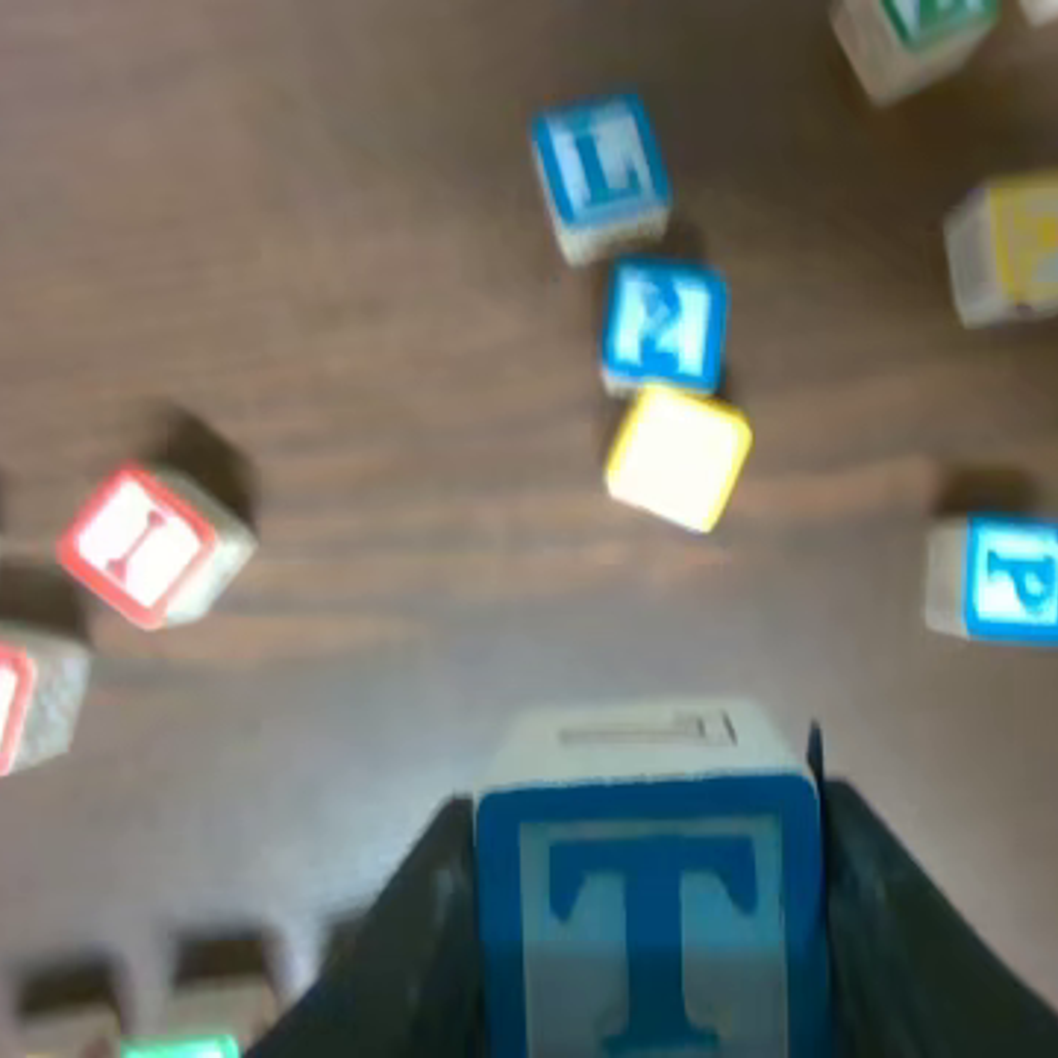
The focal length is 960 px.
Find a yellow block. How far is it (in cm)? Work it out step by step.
Pixel: (680, 451)
Edges: (622, 431), (736, 478)
Size in pixels = sqrt((736 - 622)^2 + (478 - 431)^2) = 123 px
Real size ≈ 3.2 cm
Distance from the camera = focal length * real size / size in pixels = 960 * 3.2 / 123 = 25.0 cm
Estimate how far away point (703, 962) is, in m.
0.076
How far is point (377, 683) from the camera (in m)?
0.276
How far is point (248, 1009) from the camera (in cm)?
25.7
